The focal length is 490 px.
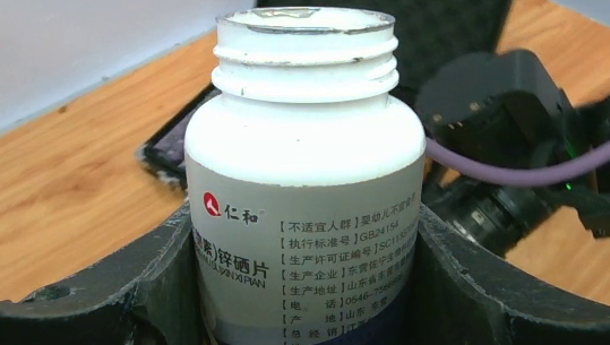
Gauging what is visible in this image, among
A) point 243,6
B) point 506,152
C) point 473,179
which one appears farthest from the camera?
point 243,6

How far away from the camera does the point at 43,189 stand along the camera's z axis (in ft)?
1.849

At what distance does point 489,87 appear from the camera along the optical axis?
0.837 feet

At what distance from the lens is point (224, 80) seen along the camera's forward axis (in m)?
0.088

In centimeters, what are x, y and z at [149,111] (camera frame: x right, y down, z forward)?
(-20.0, -7.9, 63.0)

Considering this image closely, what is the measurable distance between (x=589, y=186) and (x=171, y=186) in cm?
39.3

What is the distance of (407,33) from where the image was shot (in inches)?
20.86

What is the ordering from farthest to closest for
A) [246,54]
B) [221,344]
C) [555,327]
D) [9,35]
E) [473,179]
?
[9,35], [473,179], [221,344], [246,54], [555,327]

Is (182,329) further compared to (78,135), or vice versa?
(78,135)

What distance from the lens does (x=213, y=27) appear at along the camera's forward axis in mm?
754

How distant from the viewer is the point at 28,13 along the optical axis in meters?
0.586

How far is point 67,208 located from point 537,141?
48.2 centimetres

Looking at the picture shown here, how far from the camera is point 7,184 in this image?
574 millimetres

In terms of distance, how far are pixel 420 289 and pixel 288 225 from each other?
0.040 metres

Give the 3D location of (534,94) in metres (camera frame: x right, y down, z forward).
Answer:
(0.116, -0.039, 0.242)

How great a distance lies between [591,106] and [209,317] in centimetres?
28.2

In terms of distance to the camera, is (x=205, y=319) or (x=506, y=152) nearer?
(x=205, y=319)

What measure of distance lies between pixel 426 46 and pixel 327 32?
0.476 meters

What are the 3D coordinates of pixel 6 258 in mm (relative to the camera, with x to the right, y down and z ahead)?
(-307, 88, 510)

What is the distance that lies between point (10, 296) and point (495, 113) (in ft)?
1.550

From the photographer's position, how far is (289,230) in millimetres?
87

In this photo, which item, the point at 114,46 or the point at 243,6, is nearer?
the point at 114,46

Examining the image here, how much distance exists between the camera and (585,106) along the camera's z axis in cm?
29.9
